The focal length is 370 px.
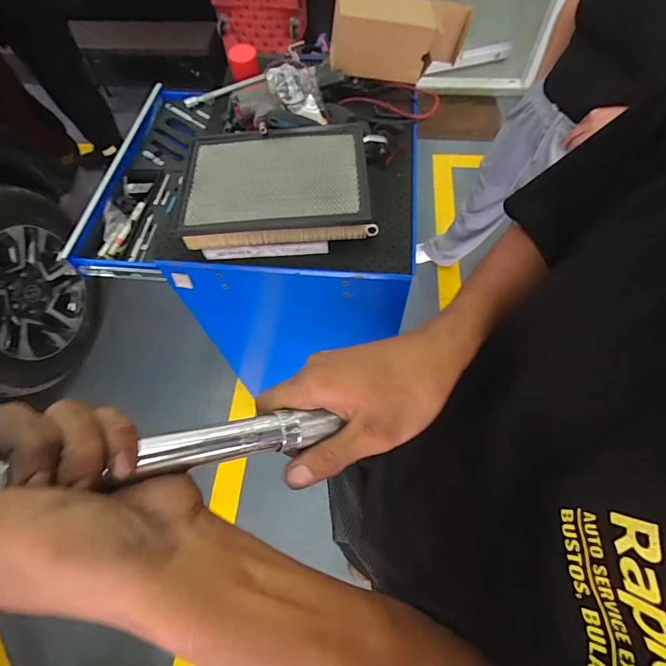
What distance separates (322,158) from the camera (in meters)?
0.669

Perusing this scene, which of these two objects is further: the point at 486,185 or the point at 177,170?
the point at 486,185

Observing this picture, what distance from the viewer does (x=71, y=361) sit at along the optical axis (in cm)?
163.0

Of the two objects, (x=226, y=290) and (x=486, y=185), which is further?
(x=486, y=185)

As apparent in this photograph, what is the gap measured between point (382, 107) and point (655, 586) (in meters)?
0.946

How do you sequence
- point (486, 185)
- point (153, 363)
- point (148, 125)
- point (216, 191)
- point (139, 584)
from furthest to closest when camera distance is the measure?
point (153, 363), point (486, 185), point (148, 125), point (216, 191), point (139, 584)

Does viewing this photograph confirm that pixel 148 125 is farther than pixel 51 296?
No

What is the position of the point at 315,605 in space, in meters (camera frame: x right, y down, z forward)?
(-0.009, 0.153, 0.209)

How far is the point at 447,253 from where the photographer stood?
1700mm

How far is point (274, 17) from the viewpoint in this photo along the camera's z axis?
2036 mm

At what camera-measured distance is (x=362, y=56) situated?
837 millimetres

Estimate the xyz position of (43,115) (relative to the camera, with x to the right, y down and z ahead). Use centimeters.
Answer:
(-124.6, -93.7, 162.3)

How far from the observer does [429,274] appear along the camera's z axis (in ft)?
6.221

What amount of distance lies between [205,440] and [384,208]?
24.23 inches

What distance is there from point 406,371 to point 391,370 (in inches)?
0.42

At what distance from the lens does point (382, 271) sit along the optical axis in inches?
25.61

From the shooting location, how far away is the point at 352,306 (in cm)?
81.1

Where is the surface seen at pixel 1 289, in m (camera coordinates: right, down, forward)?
(-1.166, -0.154, 1.324)

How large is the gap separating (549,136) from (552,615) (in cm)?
114.6

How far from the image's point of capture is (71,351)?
1.624 m

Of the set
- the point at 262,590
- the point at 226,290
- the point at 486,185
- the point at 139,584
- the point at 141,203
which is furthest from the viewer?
the point at 486,185

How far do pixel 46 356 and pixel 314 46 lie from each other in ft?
5.048

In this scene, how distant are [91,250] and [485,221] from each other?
1285 millimetres
